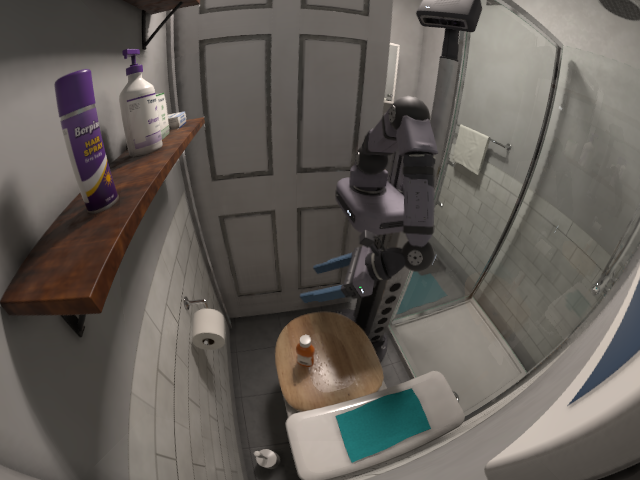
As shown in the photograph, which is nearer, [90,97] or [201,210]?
[90,97]

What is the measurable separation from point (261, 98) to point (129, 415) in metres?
1.043

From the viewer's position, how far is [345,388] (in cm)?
85.5

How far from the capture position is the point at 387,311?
3.898 feet

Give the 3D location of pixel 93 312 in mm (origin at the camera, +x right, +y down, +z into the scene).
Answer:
(-177, 57, 140)

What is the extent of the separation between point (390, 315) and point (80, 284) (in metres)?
1.262

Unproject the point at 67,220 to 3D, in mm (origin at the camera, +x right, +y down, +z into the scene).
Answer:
(-315, -24, 208)

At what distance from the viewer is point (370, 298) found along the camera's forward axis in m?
1.223

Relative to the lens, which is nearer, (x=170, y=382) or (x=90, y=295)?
(x=90, y=295)

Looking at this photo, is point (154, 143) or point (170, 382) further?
point (170, 382)

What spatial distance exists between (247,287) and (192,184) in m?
0.702

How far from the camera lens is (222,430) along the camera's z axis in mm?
766

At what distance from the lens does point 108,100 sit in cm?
32.6

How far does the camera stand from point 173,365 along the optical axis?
0.544 m

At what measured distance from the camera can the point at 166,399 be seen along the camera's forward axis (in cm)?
43.9

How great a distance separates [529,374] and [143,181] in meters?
1.067

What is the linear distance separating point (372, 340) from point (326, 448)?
976mm

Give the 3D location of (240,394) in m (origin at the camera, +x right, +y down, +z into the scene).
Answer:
(-0.439, 0.854, 1.194)

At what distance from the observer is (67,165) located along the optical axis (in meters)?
0.233

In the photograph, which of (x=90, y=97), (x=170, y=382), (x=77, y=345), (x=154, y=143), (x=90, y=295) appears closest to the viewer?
(x=90, y=295)

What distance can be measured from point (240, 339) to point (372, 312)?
33.51 inches

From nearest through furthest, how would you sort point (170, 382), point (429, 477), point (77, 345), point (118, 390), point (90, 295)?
1. point (429, 477)
2. point (90, 295)
3. point (77, 345)
4. point (118, 390)
5. point (170, 382)

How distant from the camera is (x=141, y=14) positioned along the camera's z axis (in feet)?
1.177
